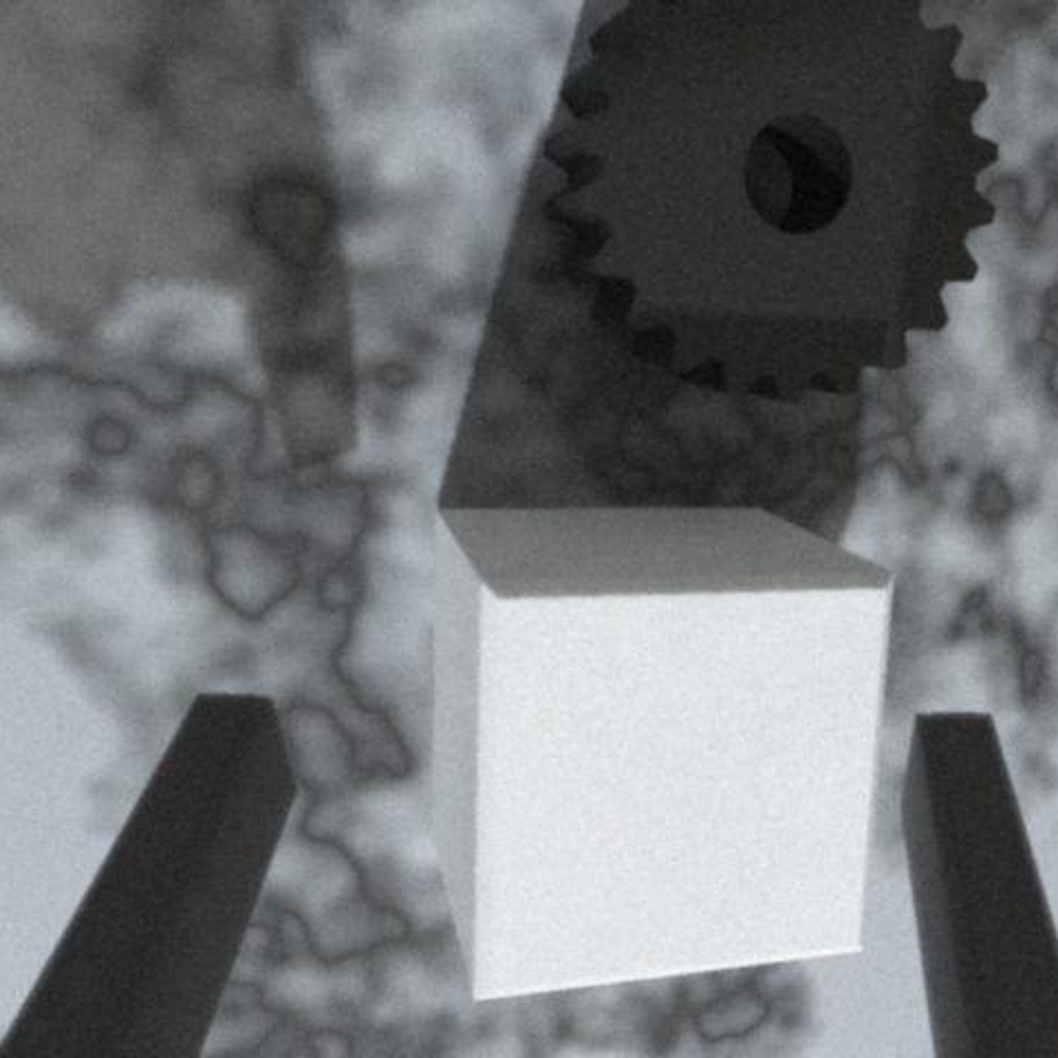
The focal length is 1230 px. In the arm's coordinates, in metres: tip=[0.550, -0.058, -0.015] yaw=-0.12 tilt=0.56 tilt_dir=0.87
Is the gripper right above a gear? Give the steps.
Gear: pixel (840, 150)
Where the gripper would land: (522, 637)
Gap right in the image ≈ 0.032 m
Gap up in the image ≈ 0.056 m
Image right, in the arm's axes = (cos(yaw), sin(yaw)) = (cos(-0.12), sin(-0.12)) = (0.993, -0.120)
Image up, in the arm's axes = (-sin(yaw), cos(yaw)) = (0.120, 0.993)
Move = gap right × image right + gap up × image up = 0.032 × (0.993, -0.120) + 0.056 × (0.120, 0.993) = (0.038, 0.052) m
New position = tip + move = (0.550, -0.058) + (0.038, 0.052) = (0.588, -0.006) m
Length of the move = √(0.038² + 0.052²) = 0.064 m
Lined up (within 0.02 m)? 0.064 ≥ 0.02, so no
